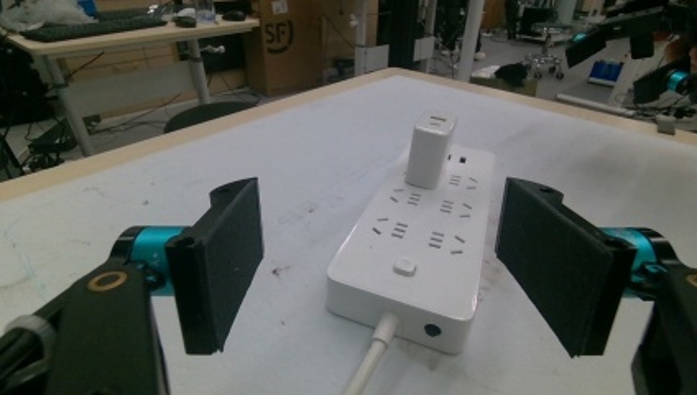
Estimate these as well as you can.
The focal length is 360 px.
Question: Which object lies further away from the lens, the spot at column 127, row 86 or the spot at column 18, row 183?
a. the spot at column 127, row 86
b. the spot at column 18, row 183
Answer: a.

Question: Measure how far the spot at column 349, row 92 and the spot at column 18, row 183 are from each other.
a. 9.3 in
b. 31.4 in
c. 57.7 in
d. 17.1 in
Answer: d.

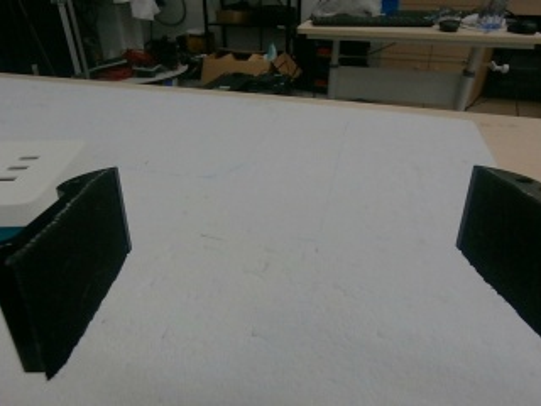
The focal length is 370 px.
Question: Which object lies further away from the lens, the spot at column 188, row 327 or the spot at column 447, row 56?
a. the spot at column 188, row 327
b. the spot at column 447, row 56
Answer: b.

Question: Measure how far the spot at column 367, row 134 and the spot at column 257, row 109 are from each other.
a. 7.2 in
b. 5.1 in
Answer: b.

